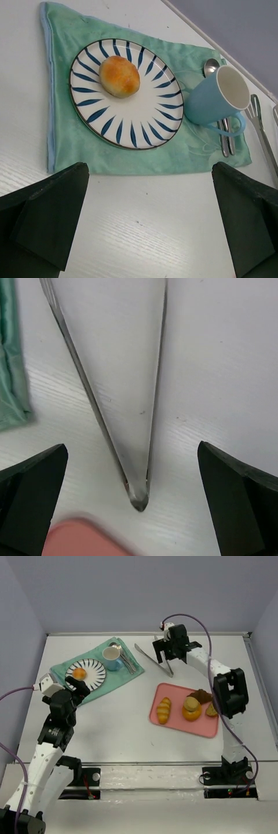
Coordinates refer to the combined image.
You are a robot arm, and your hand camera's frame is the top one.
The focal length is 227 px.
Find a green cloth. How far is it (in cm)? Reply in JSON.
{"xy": [65, 145], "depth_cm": 29.2}
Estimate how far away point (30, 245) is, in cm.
8.3
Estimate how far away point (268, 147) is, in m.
0.55
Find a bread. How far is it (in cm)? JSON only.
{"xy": [119, 76], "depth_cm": 33.1}
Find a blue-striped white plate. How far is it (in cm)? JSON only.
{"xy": [145, 122], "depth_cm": 37.6}
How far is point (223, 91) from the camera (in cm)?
41.0
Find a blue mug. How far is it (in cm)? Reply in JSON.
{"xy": [210, 101], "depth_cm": 37.6}
